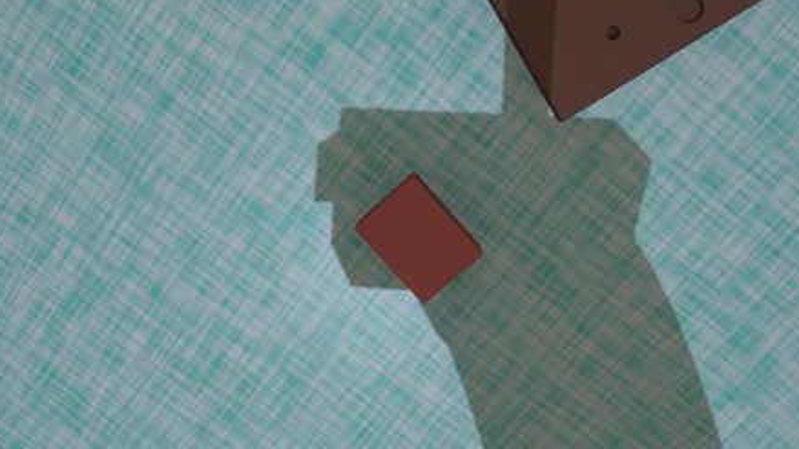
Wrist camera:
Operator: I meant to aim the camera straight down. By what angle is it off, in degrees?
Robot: 9
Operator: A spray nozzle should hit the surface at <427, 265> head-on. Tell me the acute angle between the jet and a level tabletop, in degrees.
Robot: 90
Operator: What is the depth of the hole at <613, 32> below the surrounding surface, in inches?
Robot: 0.4
